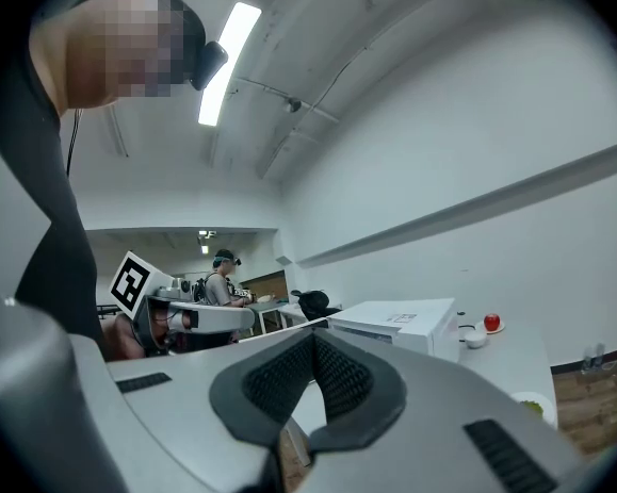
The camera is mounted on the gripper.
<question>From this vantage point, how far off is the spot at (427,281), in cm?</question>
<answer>About 118.7 centimetres.</answer>
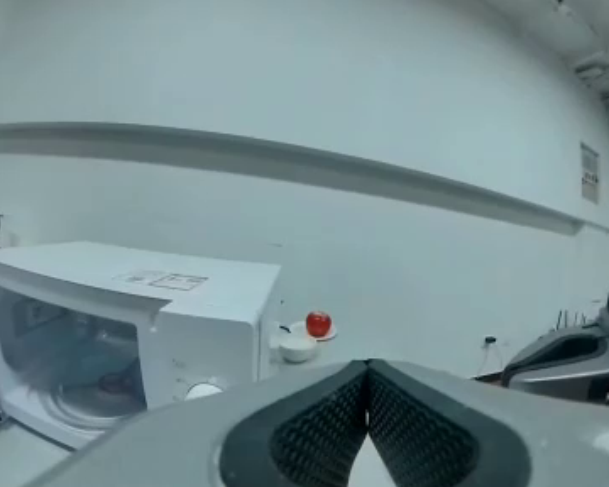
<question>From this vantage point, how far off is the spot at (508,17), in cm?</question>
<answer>About 119.8 centimetres.</answer>
